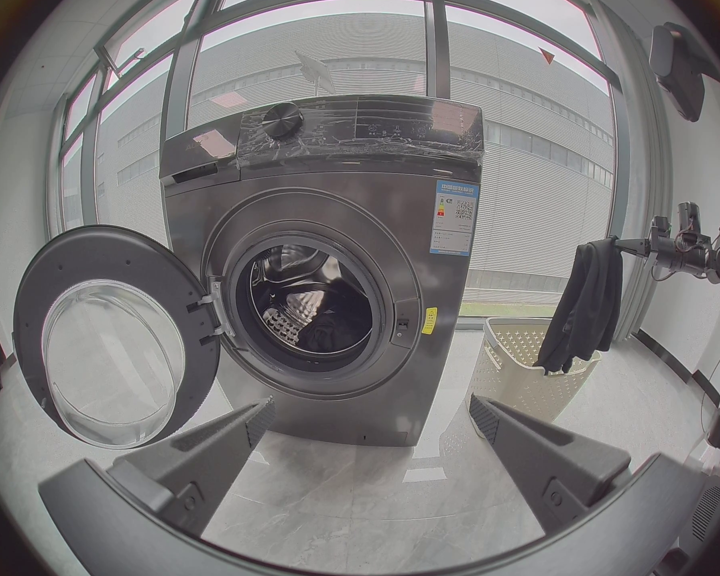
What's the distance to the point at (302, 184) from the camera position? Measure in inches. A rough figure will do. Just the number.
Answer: 11
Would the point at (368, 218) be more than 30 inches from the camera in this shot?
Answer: No
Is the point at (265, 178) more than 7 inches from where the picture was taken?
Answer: Yes
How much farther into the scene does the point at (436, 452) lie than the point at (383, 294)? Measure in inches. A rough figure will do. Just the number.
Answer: 6
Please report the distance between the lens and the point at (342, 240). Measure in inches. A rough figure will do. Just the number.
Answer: 13
